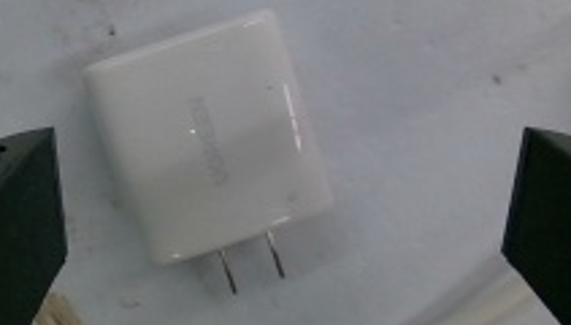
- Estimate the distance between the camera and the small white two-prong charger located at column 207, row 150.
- 14.5 cm
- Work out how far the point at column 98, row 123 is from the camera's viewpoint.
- 14.2 cm
